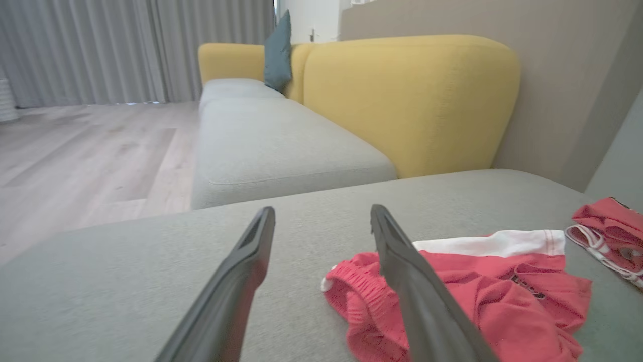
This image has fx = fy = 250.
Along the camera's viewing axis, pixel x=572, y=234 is 0.35m out.
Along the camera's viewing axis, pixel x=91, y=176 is 1.26m out.
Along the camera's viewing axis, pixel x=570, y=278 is 0.23m out.
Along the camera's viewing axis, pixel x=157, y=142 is 1.77m out.
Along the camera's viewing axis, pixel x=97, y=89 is 2.81m out.
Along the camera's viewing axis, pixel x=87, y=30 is 2.55m out.
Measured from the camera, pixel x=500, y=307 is 0.18m away.
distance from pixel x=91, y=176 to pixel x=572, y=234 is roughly 1.84m
